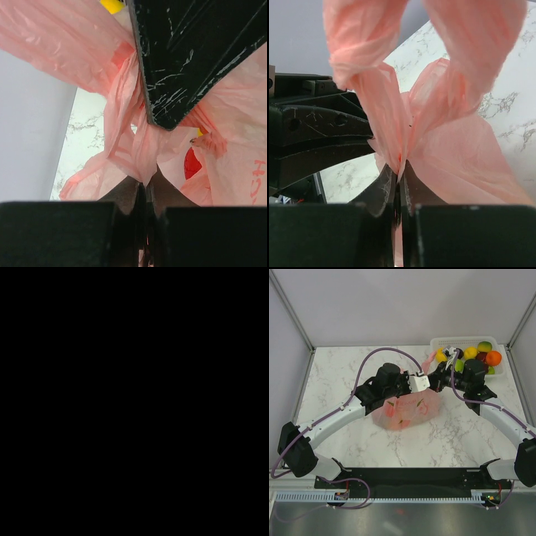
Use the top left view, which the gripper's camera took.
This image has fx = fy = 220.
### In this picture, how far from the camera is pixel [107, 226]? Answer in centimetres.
Roughly 3.3 centimetres.

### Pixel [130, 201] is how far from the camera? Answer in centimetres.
Roughly 7.7 centimetres.

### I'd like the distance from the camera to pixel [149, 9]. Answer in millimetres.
Roughly 65 millimetres.

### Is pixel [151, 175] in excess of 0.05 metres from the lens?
Yes.

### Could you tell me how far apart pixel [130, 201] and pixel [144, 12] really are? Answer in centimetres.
Roughly 6.2 centimetres.

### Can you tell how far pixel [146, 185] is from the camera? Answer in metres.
Roughly 0.098 metres.

